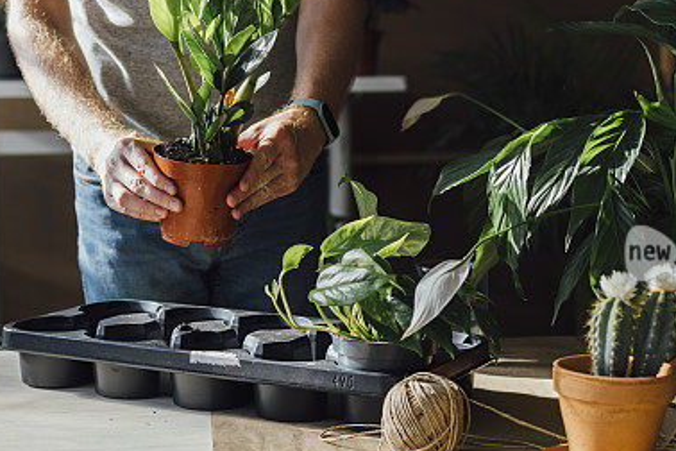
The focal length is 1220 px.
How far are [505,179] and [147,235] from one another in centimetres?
63

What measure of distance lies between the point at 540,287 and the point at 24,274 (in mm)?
1728

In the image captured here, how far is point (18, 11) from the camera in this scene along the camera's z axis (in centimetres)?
175

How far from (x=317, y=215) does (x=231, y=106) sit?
532 mm

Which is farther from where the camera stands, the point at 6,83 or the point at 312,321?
the point at 6,83

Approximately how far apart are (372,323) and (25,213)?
3016 millimetres

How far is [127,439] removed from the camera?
127 centimetres

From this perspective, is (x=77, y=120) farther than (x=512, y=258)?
Yes

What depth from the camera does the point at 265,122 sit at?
149 centimetres

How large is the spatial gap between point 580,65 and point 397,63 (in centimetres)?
64

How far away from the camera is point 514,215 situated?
4.16 feet

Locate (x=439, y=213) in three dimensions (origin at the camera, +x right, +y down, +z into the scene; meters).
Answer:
(0.34, -0.04, 4.16)

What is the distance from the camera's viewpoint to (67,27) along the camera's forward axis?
176 cm

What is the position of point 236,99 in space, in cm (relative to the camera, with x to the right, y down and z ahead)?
(-11, -14, 137)

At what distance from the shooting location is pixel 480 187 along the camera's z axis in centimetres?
170

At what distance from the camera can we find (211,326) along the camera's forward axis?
142 cm

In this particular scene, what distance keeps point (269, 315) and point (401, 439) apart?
32 cm

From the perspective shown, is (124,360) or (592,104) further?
(592,104)

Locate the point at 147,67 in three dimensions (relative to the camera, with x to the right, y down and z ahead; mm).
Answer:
(-282, -234, 1801)

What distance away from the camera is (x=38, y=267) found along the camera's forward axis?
13.4ft

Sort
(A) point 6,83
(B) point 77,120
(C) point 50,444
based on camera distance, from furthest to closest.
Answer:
(A) point 6,83 → (B) point 77,120 → (C) point 50,444

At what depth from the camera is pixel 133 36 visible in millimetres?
1802

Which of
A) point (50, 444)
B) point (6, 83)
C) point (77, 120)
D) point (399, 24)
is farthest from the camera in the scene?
point (399, 24)
